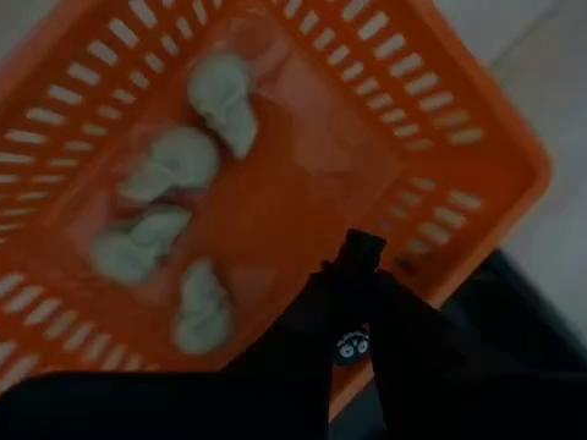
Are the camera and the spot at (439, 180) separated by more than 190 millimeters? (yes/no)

no

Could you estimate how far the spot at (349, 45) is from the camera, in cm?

I'd estimate 12.4 centimeters.

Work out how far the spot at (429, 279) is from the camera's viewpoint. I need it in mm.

Roughly 107 millimeters from the viewpoint.

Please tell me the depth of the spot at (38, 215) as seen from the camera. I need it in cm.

13.2 centimeters.

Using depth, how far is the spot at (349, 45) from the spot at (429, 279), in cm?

About 7.5 centimeters.

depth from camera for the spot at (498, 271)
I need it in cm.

13.2 centimeters or so.

